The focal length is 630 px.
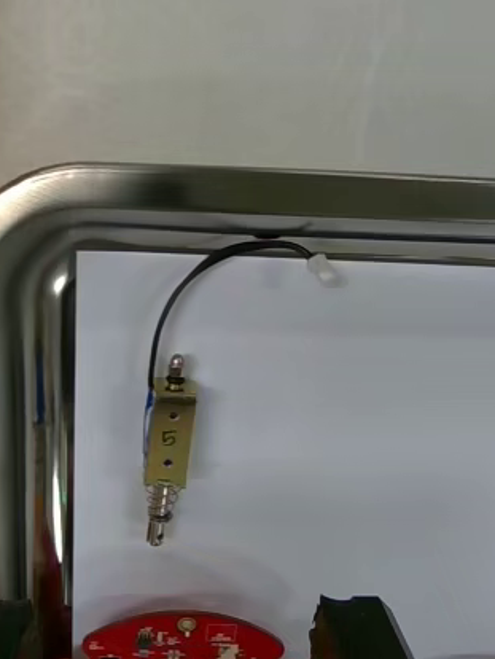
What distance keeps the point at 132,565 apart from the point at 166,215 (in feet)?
0.389

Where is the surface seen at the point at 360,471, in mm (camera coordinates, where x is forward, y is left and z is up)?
(215, -37, -48)

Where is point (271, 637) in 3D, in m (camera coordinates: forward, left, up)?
(0.209, -0.008, -0.102)

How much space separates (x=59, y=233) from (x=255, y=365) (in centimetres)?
7.4

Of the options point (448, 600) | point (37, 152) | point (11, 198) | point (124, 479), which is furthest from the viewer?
point (448, 600)

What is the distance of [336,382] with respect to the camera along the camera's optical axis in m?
0.208

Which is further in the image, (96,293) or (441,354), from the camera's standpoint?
(441,354)

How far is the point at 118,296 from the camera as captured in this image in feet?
0.621

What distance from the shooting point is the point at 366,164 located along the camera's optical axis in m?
0.198

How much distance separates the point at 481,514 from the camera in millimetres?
226

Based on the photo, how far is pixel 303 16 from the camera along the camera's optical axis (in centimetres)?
18.6

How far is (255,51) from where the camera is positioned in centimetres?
18.5

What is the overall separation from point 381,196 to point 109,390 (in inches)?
3.90

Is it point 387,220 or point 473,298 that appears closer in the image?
point 387,220

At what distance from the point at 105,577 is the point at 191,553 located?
0.030m

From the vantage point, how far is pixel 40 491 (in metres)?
0.196

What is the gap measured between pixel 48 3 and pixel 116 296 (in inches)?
3.42

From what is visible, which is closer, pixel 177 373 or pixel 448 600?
pixel 177 373

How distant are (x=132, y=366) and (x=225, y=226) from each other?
54mm

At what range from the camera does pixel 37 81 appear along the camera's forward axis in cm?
17.6

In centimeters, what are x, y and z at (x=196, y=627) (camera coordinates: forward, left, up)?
(20.1, 1.7, -9.6)

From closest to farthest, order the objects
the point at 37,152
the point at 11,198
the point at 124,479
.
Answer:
the point at 11,198
the point at 37,152
the point at 124,479

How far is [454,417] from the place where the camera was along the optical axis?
0.217 metres
